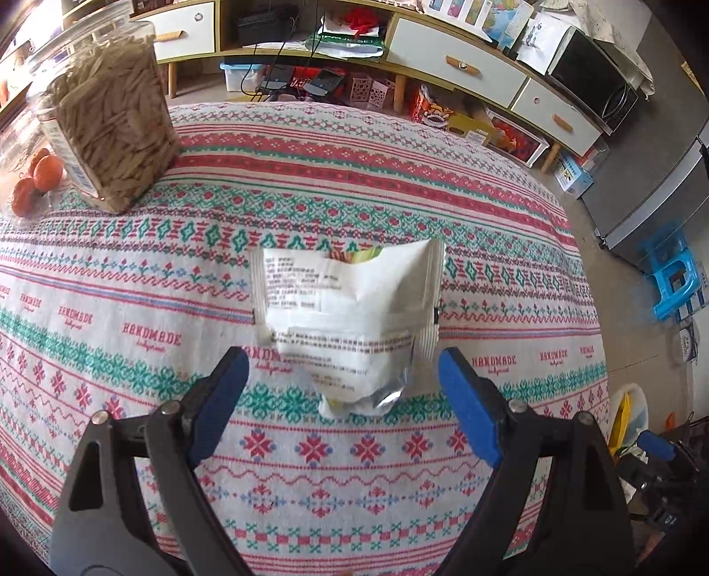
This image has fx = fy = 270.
The patterned tablecloth seen at (133,337) sits 12 centimetres from the camera.
The camera is separated from the white snack wrapper seen at (350,319) by 11 centimetres.
Looking at the spot at (349,413) and the spot at (184,77), what sits nearer the lens is the spot at (349,413).
The distance from the camera to the spot at (199,180) minus the distance to the spot at (431,409) comes out to 3 centimetres.
